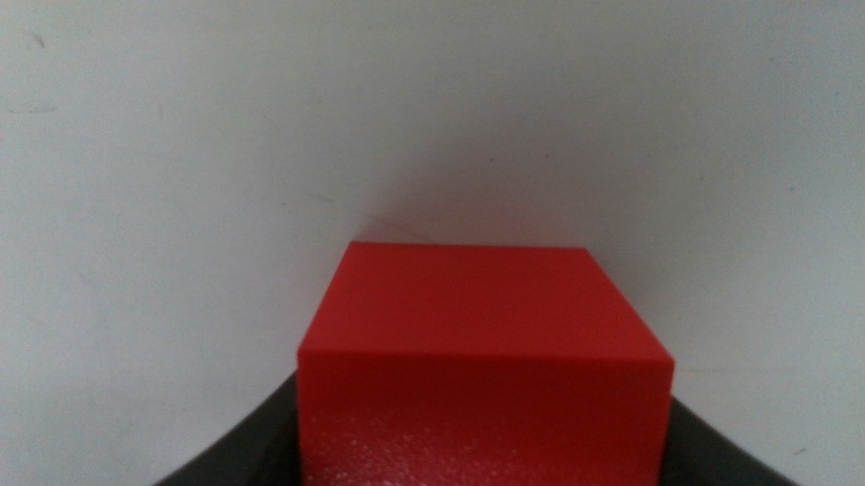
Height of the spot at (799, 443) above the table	0.000 m.
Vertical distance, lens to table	0.119 m.
